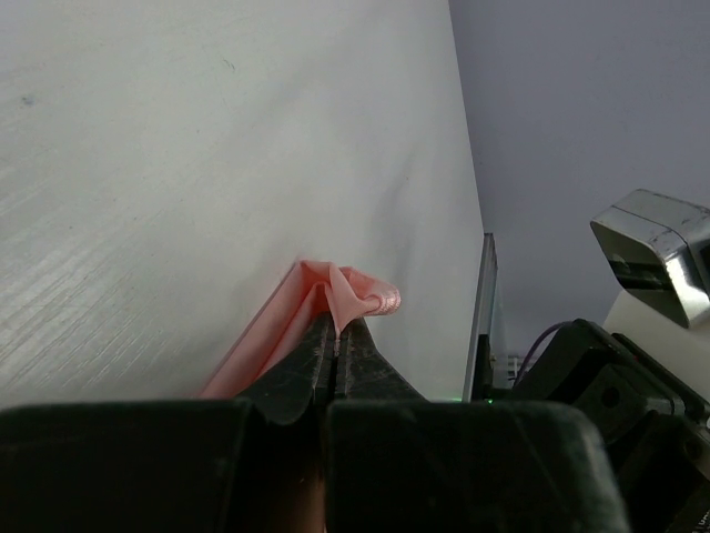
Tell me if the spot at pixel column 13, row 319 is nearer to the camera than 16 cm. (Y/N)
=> Y
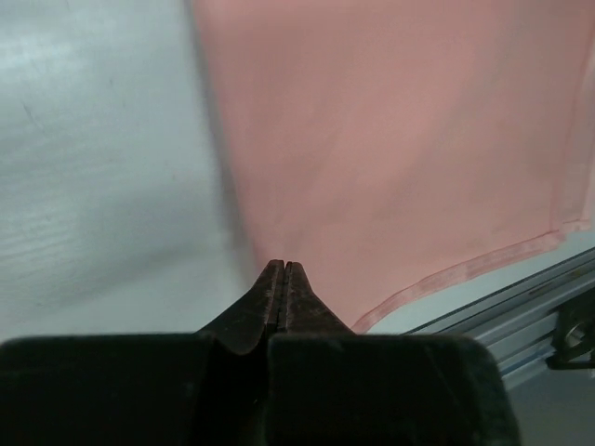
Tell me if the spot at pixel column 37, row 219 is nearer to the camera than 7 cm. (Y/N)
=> N
